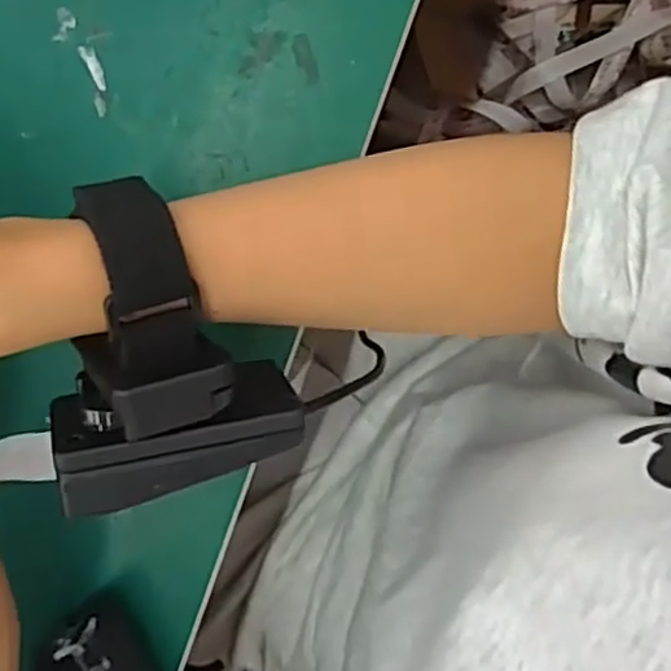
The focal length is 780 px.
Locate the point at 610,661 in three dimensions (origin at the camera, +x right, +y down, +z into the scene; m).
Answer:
(0.063, 0.074, 0.209)

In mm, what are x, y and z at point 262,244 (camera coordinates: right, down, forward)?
(-21, -26, 218)

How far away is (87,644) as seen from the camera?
0.879 ft

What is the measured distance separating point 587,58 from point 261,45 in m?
0.54

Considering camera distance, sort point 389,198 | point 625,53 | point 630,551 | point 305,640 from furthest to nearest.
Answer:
point 625,53 → point 305,640 → point 389,198 → point 630,551

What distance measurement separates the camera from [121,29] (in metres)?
0.27

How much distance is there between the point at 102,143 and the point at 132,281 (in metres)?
0.10

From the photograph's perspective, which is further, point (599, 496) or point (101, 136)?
point (101, 136)

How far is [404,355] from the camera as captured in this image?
1.521 ft

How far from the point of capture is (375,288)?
0.761 ft

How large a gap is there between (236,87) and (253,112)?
0.036 ft

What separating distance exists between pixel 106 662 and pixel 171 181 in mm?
163

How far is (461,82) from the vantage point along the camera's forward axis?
0.73m

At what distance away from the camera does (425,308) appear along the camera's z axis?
0.781ft

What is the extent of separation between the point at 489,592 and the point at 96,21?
22.8cm

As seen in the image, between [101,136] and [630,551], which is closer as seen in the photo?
[630,551]

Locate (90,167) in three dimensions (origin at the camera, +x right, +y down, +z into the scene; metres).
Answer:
(-0.091, -0.062, 0.275)

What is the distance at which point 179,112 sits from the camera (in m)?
0.27

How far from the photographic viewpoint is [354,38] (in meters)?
0.27

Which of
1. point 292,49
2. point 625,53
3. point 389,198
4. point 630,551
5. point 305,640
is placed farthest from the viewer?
point 625,53

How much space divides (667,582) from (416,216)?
0.11m

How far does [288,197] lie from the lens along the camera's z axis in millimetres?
219
